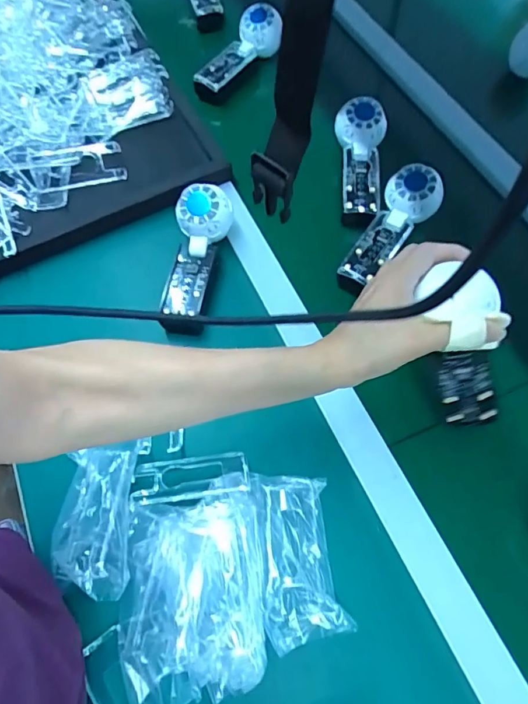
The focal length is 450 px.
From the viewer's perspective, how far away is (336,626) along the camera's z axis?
1.266ft

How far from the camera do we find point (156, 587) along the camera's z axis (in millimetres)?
376

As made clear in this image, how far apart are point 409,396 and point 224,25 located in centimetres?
70.2

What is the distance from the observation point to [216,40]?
79.7 centimetres

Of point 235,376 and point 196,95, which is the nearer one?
point 235,376

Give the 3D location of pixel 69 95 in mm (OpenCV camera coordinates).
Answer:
(-261, -343, 617)

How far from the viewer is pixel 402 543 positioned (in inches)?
15.88

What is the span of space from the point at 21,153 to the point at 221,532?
0.537m

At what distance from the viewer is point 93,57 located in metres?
0.647

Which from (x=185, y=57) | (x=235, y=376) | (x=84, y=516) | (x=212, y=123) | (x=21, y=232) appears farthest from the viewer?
(x=185, y=57)

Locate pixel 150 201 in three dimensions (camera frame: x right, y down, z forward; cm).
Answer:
(-14.0, -18.5, 56.3)

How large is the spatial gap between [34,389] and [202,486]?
19.2 centimetres

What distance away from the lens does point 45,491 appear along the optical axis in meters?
0.424

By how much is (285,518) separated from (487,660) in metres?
0.201

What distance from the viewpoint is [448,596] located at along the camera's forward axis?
1.279 ft

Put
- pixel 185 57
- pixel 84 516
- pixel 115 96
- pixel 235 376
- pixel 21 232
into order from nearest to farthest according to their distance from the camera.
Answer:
1. pixel 235 376
2. pixel 84 516
3. pixel 21 232
4. pixel 115 96
5. pixel 185 57

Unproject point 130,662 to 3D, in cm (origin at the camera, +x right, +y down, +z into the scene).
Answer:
(-10.7, 24.8, 35.0)

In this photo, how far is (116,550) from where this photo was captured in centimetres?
38.4

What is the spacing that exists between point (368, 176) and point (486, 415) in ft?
1.053

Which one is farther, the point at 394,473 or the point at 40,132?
the point at 40,132

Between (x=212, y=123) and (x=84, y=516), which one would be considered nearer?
(x=84, y=516)

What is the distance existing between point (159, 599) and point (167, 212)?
0.442 meters

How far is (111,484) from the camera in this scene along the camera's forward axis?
0.411 metres
